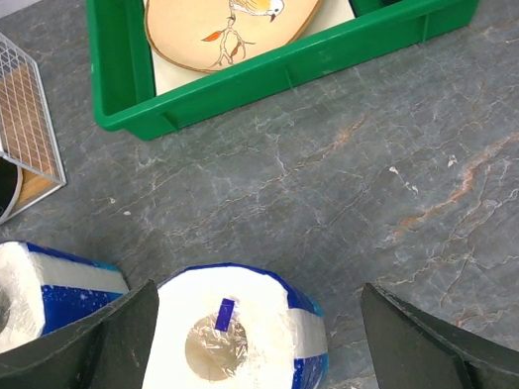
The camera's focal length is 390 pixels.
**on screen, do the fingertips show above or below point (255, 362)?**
above

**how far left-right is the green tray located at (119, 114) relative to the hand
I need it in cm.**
left by 13.0cm

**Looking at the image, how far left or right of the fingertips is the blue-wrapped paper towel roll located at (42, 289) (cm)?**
left by 15.4cm

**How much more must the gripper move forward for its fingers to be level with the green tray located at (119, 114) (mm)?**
240mm

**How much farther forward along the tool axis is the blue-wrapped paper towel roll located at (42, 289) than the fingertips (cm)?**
6.9cm

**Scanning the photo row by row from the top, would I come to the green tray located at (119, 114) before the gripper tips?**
yes

